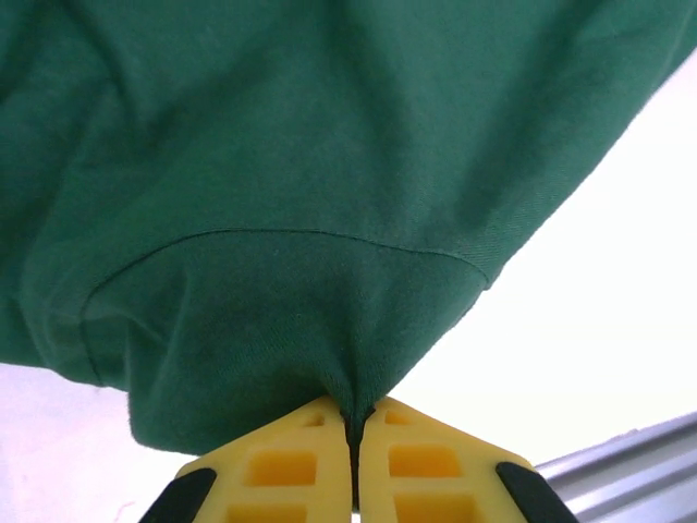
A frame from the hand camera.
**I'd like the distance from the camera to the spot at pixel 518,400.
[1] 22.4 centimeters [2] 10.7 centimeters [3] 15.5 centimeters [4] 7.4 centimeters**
[1]

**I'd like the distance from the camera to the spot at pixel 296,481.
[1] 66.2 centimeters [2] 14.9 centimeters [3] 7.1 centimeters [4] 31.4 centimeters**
[3]

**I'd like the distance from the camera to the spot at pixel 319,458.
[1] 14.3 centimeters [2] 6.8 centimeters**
[2]

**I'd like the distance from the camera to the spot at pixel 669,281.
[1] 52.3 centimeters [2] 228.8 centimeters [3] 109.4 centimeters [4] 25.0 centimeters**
[4]

